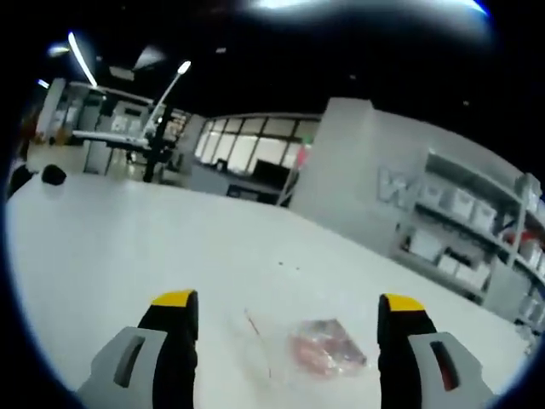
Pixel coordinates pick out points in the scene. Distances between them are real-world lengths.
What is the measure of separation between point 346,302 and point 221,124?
5.952 meters

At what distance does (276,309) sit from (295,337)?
0.047 metres

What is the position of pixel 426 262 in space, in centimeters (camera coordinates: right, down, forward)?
(153.2, 54.4, 145.3)

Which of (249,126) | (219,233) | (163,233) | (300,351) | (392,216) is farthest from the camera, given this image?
(249,126)

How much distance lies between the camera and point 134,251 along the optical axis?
0.572 ft

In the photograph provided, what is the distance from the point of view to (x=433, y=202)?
4.833 feet

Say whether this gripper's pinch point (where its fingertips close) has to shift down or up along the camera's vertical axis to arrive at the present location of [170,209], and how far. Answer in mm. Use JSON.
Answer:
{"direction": "up", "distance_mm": 63}

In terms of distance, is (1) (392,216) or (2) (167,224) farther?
(1) (392,216)

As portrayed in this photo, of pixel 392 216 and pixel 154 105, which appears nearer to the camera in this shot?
pixel 154 105

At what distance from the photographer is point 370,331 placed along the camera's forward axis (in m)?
0.198

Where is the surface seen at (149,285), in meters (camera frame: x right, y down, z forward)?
(-0.145, 0.078, 0.144)

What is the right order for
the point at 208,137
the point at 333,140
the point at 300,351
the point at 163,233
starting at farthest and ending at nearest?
the point at 208,137 > the point at 333,140 > the point at 163,233 > the point at 300,351

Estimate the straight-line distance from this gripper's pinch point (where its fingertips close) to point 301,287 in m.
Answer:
0.164

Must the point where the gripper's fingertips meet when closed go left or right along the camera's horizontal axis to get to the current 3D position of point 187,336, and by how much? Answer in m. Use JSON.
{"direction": "left", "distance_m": 0.055}

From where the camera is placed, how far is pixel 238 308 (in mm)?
179

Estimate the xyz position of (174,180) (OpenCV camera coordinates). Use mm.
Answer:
(-2532, -742, 3583)

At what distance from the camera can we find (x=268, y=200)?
264.8cm

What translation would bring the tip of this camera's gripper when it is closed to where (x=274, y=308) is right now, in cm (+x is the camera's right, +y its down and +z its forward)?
(-2.3, 6.3, 7.5)

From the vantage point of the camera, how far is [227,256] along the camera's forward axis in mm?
285

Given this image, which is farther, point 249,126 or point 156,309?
point 249,126

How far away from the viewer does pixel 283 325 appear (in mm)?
177

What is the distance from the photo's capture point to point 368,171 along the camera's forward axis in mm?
2324

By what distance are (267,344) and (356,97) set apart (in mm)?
3136

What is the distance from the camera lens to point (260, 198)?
8.192ft

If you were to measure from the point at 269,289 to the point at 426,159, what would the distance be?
215.7 centimetres

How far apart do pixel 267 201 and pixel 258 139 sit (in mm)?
2418

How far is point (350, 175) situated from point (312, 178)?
1.906ft
